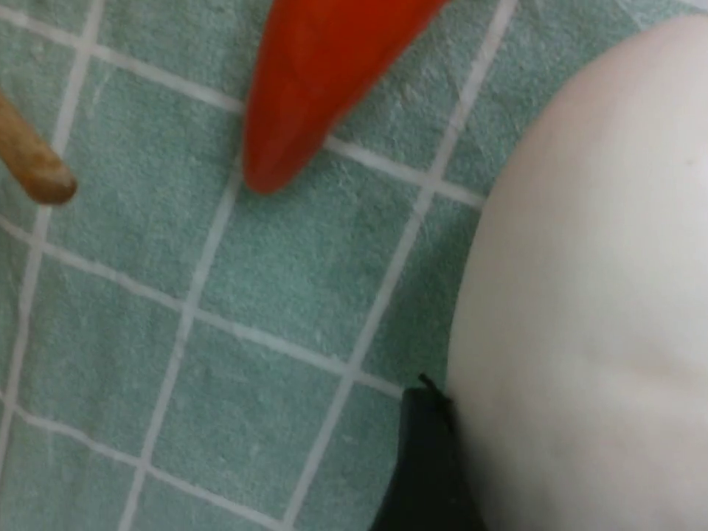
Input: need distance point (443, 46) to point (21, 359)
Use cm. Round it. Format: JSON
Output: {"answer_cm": 12}
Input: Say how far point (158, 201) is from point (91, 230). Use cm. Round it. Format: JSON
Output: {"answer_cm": 2}
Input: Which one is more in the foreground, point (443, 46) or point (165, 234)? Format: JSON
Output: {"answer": "point (443, 46)"}
